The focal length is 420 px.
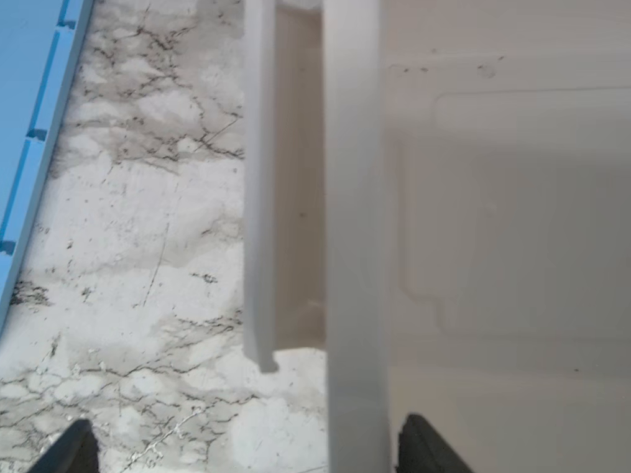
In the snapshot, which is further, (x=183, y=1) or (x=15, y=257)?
(x=183, y=1)

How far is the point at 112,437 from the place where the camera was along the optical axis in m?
0.26

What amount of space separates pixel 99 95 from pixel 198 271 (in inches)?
5.25

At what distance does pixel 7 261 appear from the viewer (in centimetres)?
25.3

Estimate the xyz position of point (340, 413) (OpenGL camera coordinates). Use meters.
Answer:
(0.004, -0.032, -0.087)

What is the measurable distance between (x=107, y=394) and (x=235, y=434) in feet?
0.28

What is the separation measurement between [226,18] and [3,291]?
22.3cm

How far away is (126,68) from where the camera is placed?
26.3cm

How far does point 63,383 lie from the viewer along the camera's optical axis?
25.8cm

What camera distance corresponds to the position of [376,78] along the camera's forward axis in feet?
0.29

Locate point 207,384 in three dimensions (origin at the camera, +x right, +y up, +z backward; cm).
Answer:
(-7.1, -8.7, -26.3)

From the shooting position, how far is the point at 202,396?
0.26 metres

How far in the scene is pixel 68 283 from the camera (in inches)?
10.18

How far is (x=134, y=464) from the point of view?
0.26 metres

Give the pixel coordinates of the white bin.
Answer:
(356, 171)

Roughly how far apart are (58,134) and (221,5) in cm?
13.9
